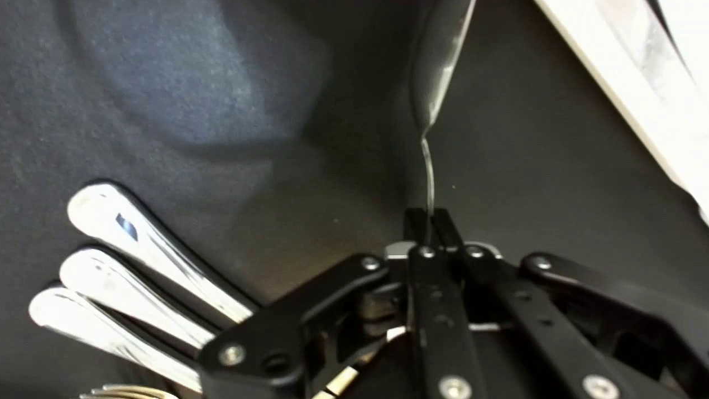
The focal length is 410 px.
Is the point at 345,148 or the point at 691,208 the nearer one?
the point at 345,148

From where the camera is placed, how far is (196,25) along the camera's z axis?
14.4cm

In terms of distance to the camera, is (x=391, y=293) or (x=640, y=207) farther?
(x=640, y=207)

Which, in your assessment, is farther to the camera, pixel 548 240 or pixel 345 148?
pixel 548 240

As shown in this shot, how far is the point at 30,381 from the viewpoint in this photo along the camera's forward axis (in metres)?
0.197

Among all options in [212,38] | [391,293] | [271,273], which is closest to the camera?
[391,293]

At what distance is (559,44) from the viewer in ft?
0.539

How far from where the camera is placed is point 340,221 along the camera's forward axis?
0.184 metres

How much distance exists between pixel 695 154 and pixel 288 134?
18.0 cm

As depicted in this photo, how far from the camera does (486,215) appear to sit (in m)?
0.194

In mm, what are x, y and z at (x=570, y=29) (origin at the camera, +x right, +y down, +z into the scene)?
(79, -63, 150)

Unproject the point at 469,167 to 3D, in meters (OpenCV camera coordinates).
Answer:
(0.051, -0.014, 0.182)

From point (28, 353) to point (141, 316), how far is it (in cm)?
5.7

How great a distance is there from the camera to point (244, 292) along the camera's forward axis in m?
0.193

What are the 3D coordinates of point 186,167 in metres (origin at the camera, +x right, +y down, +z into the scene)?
(-0.067, -0.013, 0.164)

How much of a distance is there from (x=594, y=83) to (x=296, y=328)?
16.0 cm

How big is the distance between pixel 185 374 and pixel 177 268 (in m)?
0.110

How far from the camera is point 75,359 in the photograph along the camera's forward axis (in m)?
0.195

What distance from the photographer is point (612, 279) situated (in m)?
0.113

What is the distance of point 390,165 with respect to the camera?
0.176 metres

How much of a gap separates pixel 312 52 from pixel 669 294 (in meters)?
0.239

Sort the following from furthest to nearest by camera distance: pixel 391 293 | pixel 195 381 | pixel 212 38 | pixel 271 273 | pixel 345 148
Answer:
pixel 271 273 → pixel 345 148 → pixel 212 38 → pixel 391 293 → pixel 195 381

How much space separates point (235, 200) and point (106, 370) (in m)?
0.113
